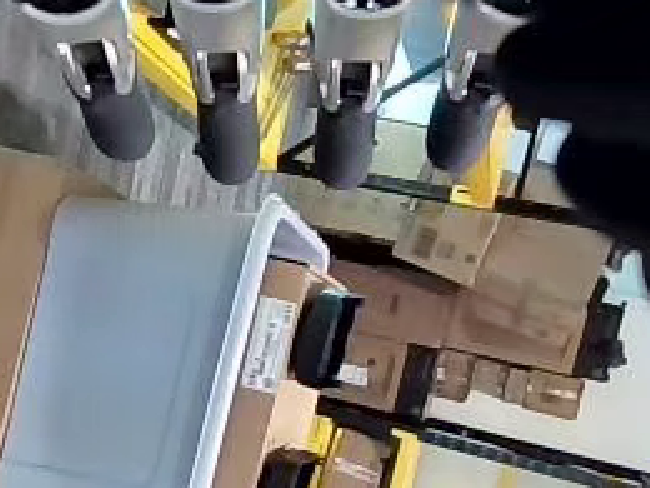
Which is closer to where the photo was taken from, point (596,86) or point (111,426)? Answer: Point (596,86) is closer.
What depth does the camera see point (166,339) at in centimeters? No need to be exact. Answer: The camera is 91 centimetres from point (166,339).
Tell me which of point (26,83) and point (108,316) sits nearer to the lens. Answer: Point (108,316) is closest.
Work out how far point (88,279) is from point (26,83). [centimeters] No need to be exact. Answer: It comes to 40 centimetres.
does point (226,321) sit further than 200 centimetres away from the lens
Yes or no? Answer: No.
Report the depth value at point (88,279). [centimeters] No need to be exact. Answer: It's about 96 centimetres away.
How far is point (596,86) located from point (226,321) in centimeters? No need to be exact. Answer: Straight line: 85 centimetres.
